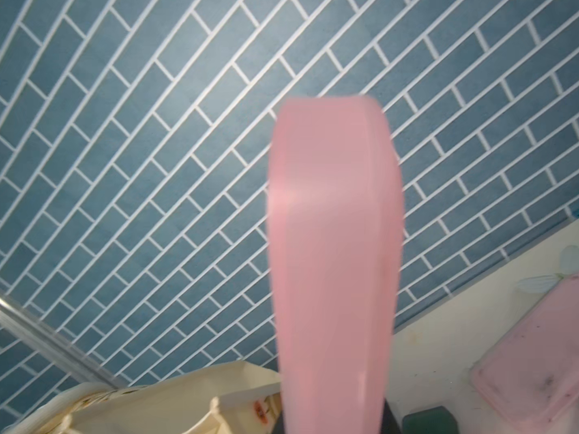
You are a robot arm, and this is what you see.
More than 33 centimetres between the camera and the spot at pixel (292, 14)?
yes

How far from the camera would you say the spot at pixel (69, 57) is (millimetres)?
The distance between the lens and the spot at pixel (69, 57) is 520 millimetres.

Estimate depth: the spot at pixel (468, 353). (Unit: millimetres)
The range from the camera to the spot at pixel (468, 353) is 375 millimetres.

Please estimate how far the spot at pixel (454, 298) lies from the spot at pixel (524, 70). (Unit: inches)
The distance of the spot at pixel (454, 298) from the spot at pixel (524, 70) is about 14.3 inches.

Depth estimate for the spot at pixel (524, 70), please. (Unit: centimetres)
Relative to the camera, the spot at pixel (524, 70) sits at a depth of 35.8 centimetres.

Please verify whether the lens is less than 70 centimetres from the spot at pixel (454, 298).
yes

